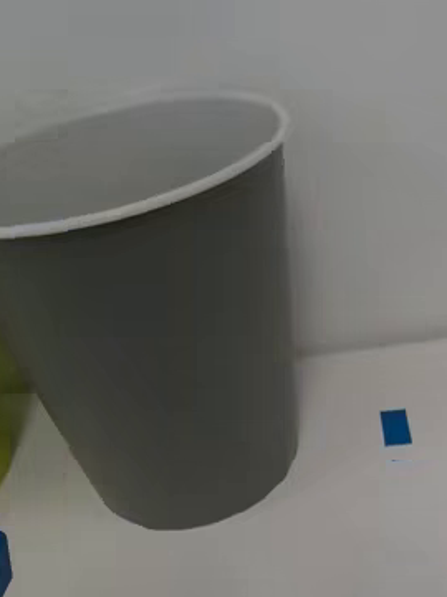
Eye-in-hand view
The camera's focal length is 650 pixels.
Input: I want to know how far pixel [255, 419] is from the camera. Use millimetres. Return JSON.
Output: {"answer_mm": 392}
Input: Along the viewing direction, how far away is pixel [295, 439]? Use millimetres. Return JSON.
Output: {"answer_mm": 459}
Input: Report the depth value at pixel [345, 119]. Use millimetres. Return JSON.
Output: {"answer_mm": 458}
